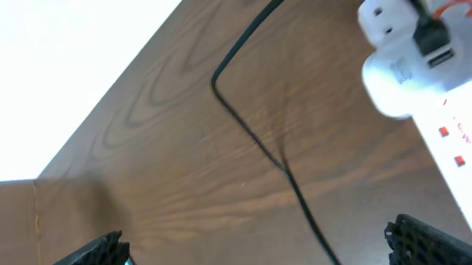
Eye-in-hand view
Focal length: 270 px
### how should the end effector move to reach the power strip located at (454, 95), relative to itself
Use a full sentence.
Using the gripper's own axes, the move from the fingertips to the power strip located at (454, 95) is 0.142 m to the right, 0.028 m up and 0.111 m forward.

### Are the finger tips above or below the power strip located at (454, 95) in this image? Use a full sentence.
In the image, the finger tips are below the power strip located at (454, 95).

